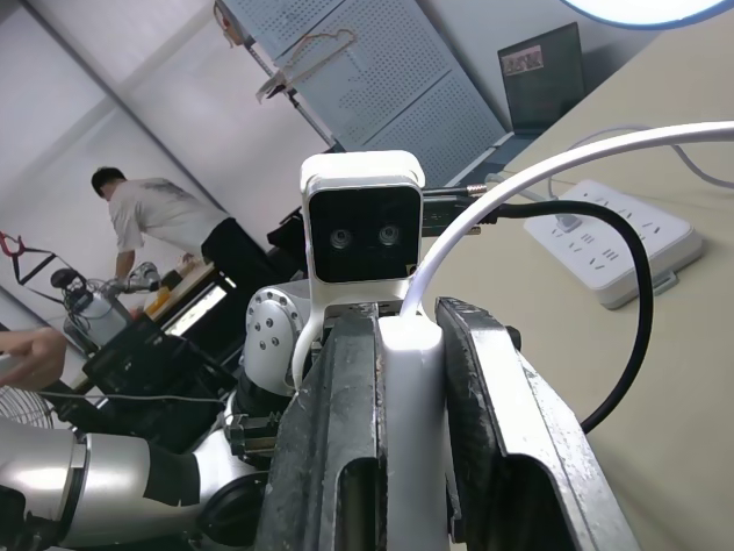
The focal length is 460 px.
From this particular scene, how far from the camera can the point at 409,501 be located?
83 mm

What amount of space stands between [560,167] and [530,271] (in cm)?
40.0

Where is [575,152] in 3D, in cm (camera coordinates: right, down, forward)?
(5.0, -2.9, 11.0)

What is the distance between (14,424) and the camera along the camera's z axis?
28.0cm

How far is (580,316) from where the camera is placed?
1.286 ft

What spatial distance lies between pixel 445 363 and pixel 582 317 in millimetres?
347

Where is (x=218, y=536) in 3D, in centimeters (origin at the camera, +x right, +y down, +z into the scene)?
(-9.6, 16.9, 29.4)

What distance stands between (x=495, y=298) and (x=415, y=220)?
1.172ft

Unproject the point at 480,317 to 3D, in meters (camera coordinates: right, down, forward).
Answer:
(0.021, 0.008, 0.085)

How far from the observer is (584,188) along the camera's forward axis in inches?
19.14

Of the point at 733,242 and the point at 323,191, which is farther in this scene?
the point at 733,242

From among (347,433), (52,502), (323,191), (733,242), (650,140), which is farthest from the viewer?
(733,242)

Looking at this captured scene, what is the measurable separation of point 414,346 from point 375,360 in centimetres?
1.5

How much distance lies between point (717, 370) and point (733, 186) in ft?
0.629

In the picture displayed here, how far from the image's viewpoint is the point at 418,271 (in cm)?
10.3

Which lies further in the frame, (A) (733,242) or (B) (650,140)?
(A) (733,242)

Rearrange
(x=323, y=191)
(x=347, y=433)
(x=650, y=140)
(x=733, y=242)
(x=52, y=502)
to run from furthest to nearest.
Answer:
(x=733, y=242), (x=52, y=502), (x=323, y=191), (x=650, y=140), (x=347, y=433)

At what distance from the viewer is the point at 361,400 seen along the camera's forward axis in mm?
64

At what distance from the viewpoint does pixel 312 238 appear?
0.529ft

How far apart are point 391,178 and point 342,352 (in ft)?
0.300

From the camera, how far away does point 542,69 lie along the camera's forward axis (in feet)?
3.529

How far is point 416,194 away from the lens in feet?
0.507

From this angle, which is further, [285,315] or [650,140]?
[285,315]
